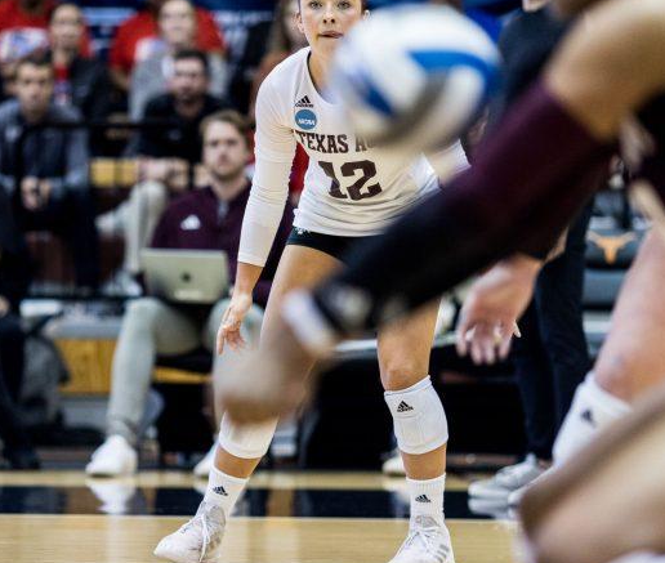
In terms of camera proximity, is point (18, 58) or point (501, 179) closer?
point (501, 179)

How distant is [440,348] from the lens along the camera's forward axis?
544 inches

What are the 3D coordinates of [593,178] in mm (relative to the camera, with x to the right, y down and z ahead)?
(388, -153, 4148)

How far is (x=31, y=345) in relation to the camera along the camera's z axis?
15.1 meters

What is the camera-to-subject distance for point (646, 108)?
12.9 ft

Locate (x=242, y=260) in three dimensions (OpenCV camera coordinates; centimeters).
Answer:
(-27, -6, 826)

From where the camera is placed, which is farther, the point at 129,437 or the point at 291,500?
the point at 129,437

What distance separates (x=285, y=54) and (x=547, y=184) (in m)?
12.4

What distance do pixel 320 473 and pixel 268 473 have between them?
0.83 feet

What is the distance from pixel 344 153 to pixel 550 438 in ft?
12.8

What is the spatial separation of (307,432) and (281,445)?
115 cm

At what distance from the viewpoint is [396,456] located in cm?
1397

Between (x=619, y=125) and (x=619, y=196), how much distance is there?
1139 centimetres

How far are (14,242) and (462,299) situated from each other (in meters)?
2.37

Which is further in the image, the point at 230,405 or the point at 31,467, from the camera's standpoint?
the point at 31,467

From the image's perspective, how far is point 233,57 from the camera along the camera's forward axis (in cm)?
1817

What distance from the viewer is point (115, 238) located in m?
16.7

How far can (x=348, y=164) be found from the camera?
26.6ft

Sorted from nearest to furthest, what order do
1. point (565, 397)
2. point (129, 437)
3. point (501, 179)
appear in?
point (501, 179), point (565, 397), point (129, 437)

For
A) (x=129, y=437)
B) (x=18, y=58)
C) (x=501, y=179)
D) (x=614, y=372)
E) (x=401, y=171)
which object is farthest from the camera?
(x=18, y=58)

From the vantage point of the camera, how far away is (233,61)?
1807cm

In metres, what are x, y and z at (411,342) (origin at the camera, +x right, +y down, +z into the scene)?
(0.23, 0.17, 8.04)

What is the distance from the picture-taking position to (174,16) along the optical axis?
16773 mm
